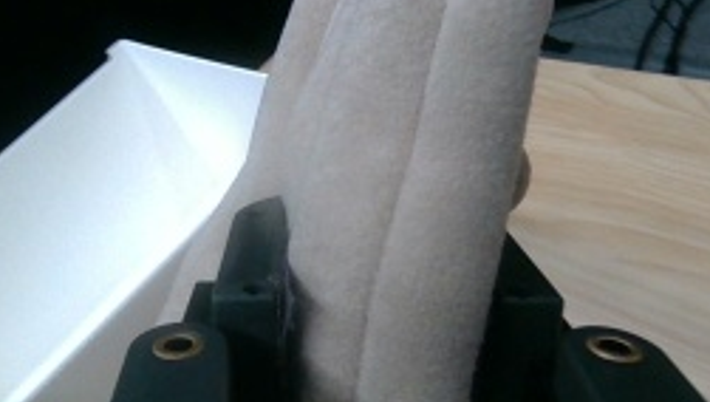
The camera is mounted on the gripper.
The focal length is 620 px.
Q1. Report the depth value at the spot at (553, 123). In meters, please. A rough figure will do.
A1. About 0.42 meters.

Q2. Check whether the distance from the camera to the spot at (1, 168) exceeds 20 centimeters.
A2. Yes.

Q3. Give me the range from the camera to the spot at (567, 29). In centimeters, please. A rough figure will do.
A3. About 154 centimeters.

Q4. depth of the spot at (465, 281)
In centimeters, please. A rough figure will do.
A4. About 7 centimeters.

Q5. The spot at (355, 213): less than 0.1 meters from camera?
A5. Yes.

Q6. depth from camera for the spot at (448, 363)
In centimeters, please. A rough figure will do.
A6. About 7 centimeters.

